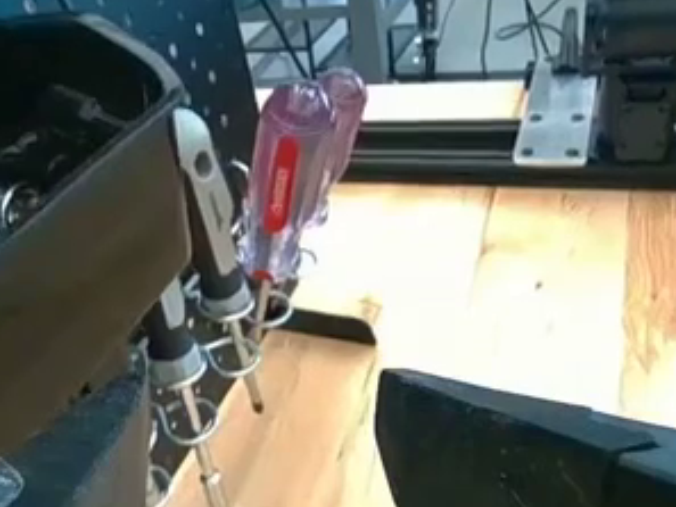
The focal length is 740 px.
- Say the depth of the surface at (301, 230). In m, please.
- about 0.323 m
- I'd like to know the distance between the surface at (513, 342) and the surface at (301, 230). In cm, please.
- about 19.9 cm
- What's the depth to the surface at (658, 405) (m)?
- about 0.419 m
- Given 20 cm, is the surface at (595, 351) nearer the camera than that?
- no
